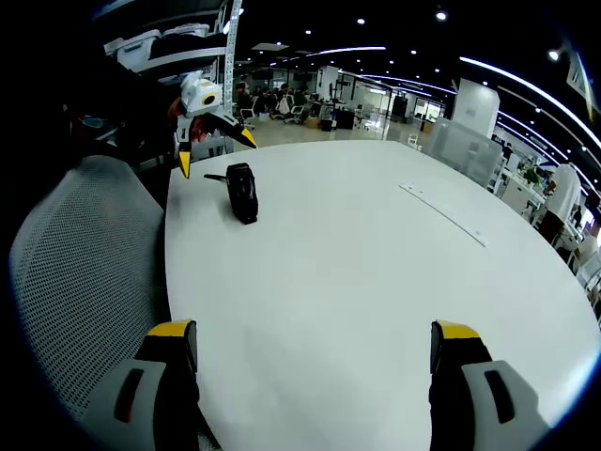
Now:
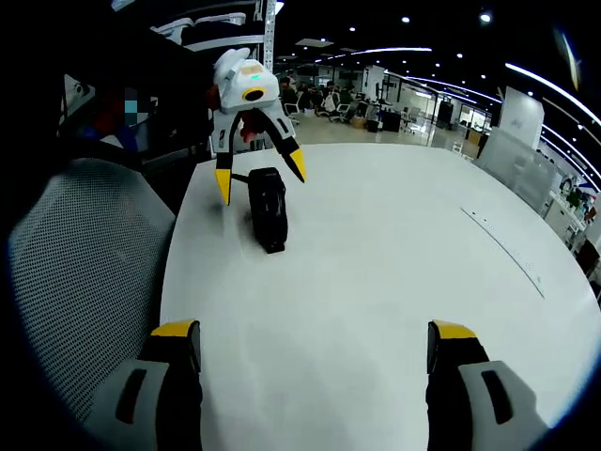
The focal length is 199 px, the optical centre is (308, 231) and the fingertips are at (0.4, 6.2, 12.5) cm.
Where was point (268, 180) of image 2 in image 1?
[242, 171]
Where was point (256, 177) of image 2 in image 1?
[232, 170]
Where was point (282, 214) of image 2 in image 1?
[253, 198]
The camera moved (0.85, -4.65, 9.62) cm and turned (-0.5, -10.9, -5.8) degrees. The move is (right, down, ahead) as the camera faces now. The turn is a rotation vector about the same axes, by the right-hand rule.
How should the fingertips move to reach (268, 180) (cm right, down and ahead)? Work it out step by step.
Same point in image 1: (242, 171)
Lens distortion: too large to triangulate
Estimated depth ~ 24.1 cm
Right of the camera ~ -5.1 cm
Down from the camera ~ -6.3 cm
From the fingertips = (right, down, depth) - fingertips = (-5.1, -6.3, 24.1) - (0.4, 6.2, 12.5) = (-5.5, -12.5, 11.6) cm
Is that point where the fingertips would close? no
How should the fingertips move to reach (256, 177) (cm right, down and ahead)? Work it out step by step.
Same point in image 1: (232, 170)
Lens distortion: too large to triangulate
Estimated depth ~ 24.4 cm
Right of the camera ~ -6.7 cm
Down from the camera ~ -6.9 cm
From the fingertips = (right, down, depth) - fingertips = (-6.7, -6.9, 24.4) - (0.4, 6.2, 12.5) = (-7.1, -13.1, 11.9) cm
Is that point where the fingertips would close? no
